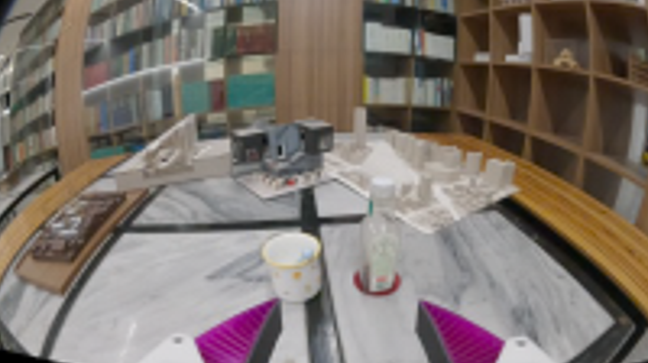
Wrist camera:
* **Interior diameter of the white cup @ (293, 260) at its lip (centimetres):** 8.6
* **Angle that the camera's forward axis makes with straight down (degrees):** 69
